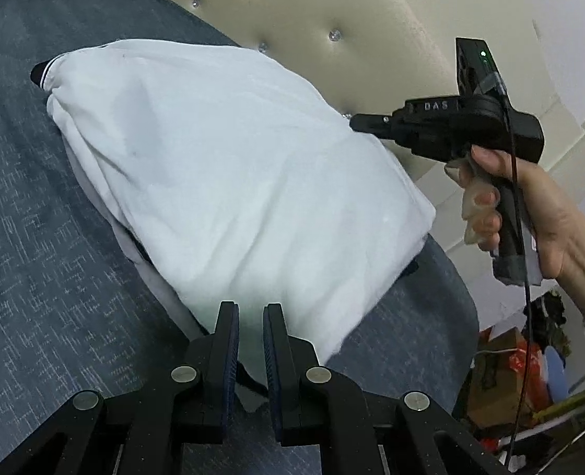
Operator: Camera-to-point <492, 133> range, in cm?
Robot: 20.6 centimeters
Operator: Which is closest to the camera between point <378, 192> and point <119, 171>?
Robot: Point <119, 171>
Operator: I'd like the distance from the camera to point <319, 215>. Measure in cm.
Robot: 17.4 centimeters
Operator: Depth reading at point <260, 145>, in cm?
Robot: 20.6 centimeters
Operator: Say the depth of point <178, 71>. Measure in cm.
Robot: 23.9 centimeters
Operator: Where along the depth axis is point <12, 51>, counting from the camera, in cm?
Robot: 27.0 centimeters
Operator: I need the actual distance from point <492, 133> to point <319, 215>, not the on-screen one. Measure in cm.
Robot: 16.0 centimeters
